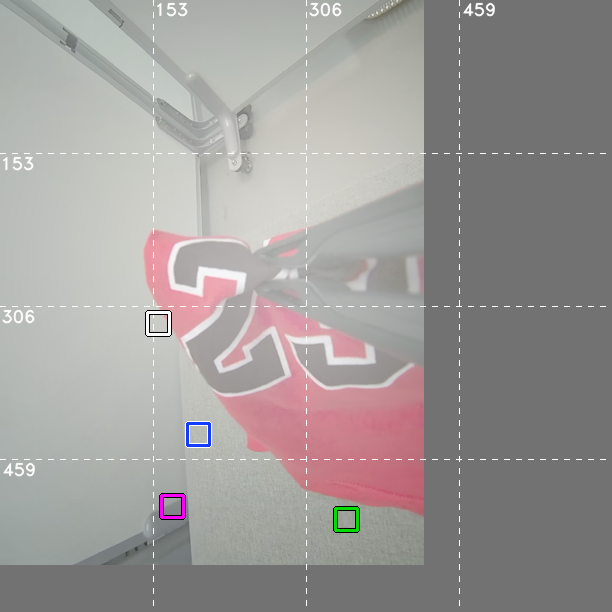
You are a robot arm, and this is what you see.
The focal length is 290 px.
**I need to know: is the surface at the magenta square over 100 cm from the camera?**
no

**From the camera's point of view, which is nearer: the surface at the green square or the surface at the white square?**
surface at the green square

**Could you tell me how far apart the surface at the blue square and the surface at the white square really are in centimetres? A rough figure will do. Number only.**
35

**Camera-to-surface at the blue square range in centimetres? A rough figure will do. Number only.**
32

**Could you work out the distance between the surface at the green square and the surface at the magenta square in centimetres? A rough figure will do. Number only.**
48

